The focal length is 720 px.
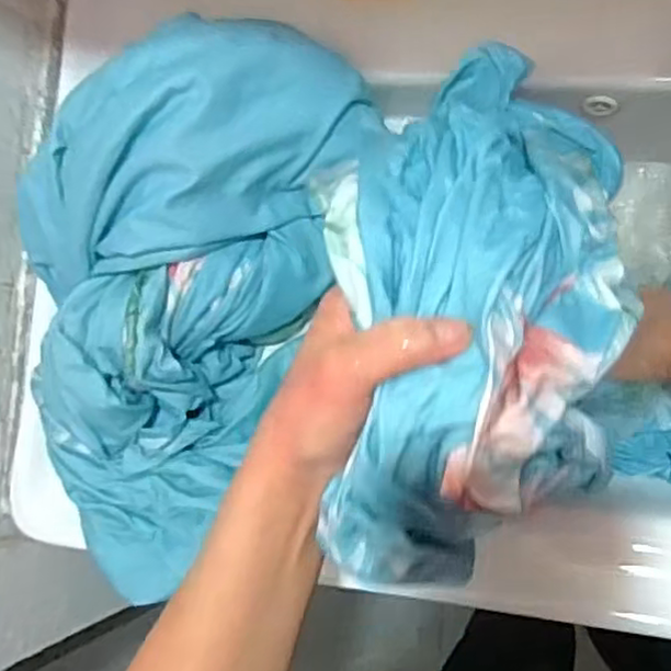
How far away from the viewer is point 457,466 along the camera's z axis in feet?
0.952

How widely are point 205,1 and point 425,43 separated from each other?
16.9 cm

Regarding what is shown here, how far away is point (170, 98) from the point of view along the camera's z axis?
46.9 centimetres

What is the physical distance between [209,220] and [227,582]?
9.73 inches

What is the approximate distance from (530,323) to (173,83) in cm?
28.1

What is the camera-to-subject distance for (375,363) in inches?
11.76

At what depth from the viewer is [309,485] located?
1.102 ft

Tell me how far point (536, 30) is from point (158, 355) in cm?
37.3

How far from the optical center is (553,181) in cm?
32.5

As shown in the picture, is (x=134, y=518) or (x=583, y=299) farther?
(x=134, y=518)

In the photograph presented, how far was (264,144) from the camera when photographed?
484 millimetres

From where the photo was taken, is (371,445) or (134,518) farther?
(134,518)

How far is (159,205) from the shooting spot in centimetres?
48.1

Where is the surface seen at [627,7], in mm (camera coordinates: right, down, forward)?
(218, -244, 510)

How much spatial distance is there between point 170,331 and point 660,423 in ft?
1.178

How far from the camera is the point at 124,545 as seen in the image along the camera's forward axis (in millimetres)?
539

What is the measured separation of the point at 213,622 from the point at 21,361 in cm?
33.6

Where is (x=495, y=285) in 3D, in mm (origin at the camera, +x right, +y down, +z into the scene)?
(67, -20, 291)

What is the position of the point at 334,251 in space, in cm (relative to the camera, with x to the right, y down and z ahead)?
(0.2, -3.7, 32.7)

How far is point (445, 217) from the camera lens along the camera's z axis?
31.1 cm
